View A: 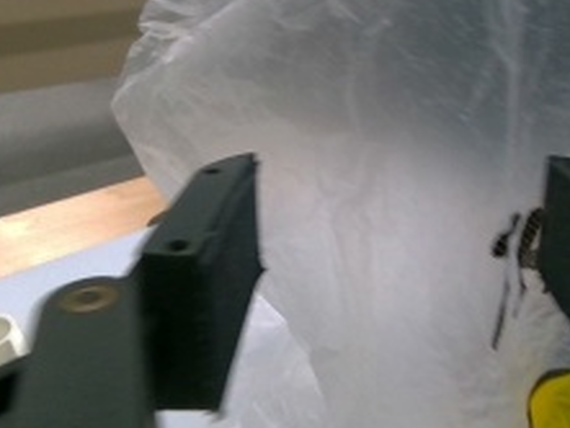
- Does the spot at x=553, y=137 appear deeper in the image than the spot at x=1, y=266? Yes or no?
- no
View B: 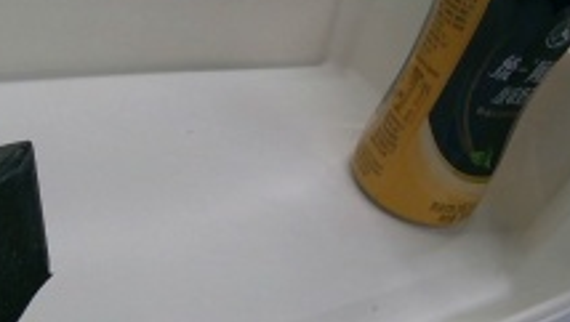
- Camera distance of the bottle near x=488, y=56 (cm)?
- It's about 21.0 centimetres away.
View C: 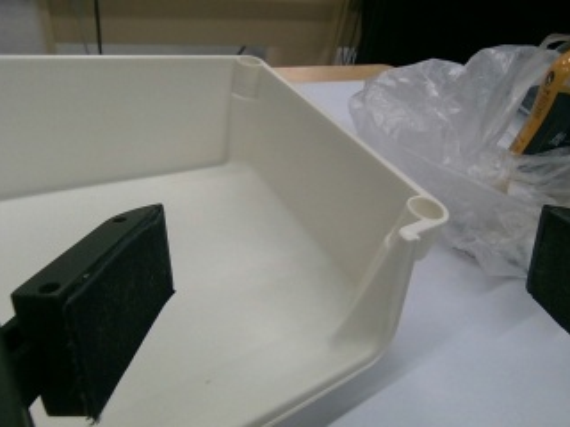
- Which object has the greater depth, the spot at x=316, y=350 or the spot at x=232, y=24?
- It would be the spot at x=232, y=24.
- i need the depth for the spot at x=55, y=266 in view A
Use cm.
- Around 38.6 centimetres.
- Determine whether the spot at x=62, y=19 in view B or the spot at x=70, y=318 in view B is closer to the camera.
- I'd say the spot at x=70, y=318 in view B.
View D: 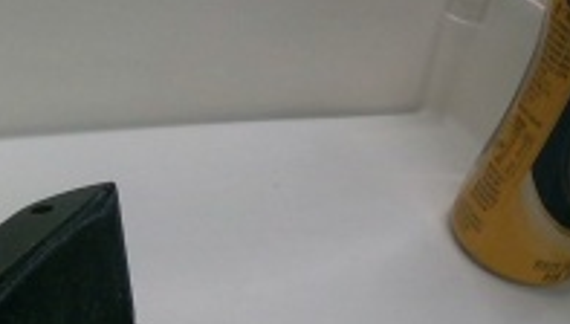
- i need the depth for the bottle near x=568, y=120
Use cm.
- The depth is 20.9 centimetres.
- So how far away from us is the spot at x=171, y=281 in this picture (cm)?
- Looks like 22.1 centimetres.
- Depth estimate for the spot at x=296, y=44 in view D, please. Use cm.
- Its depth is about 29.9 centimetres.
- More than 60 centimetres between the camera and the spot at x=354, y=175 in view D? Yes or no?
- no
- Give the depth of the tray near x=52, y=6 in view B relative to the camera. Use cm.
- Looks like 25.0 centimetres.
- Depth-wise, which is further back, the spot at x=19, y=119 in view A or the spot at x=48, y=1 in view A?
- The spot at x=19, y=119 in view A is the more distant one.
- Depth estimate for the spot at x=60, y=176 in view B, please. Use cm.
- Maybe 22.4 centimetres.
